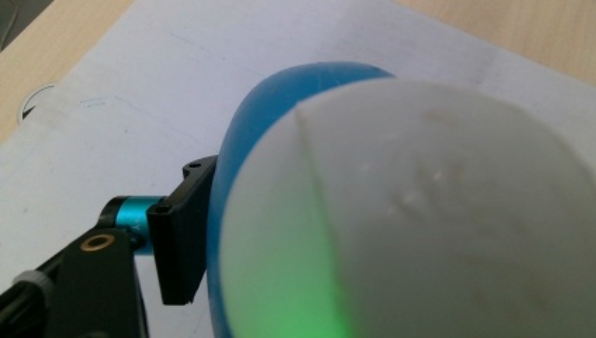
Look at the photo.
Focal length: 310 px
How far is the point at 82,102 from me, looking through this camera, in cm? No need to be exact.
It's 24 cm away.
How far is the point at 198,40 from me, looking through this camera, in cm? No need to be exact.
It's 26 cm away.
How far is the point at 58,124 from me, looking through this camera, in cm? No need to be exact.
It's 24 cm away.
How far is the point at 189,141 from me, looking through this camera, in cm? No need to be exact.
It's 23 cm away.
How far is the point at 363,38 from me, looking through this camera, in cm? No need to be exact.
It's 26 cm away.
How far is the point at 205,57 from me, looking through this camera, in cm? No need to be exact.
It's 25 cm away.
